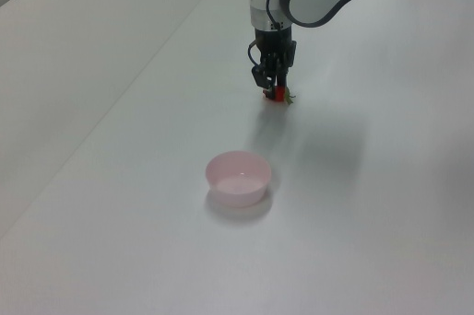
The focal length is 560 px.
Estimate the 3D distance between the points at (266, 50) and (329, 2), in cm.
22.3
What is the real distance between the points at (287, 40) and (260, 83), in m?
0.112
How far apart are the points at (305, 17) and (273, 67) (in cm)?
22.5
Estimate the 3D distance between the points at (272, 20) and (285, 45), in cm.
7.2
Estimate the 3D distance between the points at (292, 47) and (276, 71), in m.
0.077
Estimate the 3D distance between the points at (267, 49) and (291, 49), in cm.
9.8
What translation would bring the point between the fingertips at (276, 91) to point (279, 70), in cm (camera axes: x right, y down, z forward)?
0.7, -4.6, -1.1
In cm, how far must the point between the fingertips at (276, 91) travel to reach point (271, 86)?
5.6
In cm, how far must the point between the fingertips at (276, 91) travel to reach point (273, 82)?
5.6
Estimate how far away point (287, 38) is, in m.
1.127
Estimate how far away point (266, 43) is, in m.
1.129
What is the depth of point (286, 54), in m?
1.183
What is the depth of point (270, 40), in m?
1.121
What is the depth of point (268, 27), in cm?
109.4
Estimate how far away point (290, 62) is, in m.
1.227
